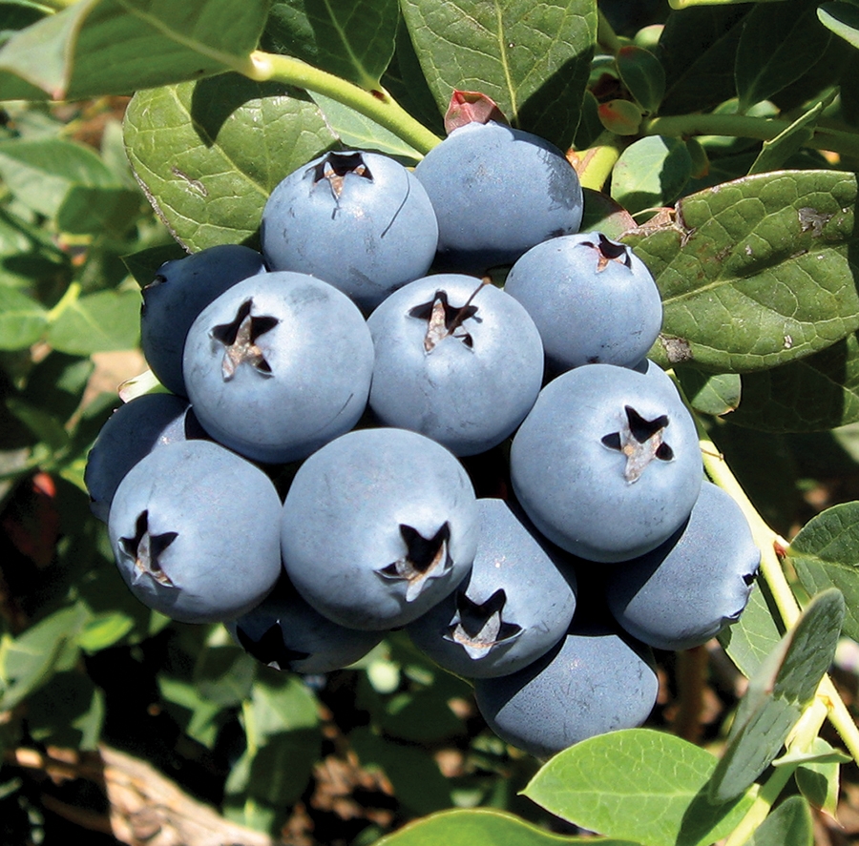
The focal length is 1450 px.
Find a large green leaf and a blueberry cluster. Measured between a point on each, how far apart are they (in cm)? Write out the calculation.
Large green leaf: pixel (779, 695), depth ≈ 13.4 cm
Blueberry cluster: pixel (396, 436), depth ≈ 12.7 cm
Difference in the image plane ≈ 4.3 cm
Depth difference = 13.4 − 12.7 = 0.7 cm
Total distance = √(difference in the image plane² + depth difference²) = √(4.3² + 0.7²) = 4.4 cm
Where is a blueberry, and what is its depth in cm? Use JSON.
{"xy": [378, 527], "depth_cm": 12.3}
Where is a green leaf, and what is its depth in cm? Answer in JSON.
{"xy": [219, 152], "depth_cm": 15.4}
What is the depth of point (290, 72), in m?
0.145
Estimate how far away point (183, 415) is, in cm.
14.2
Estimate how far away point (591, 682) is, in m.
0.140
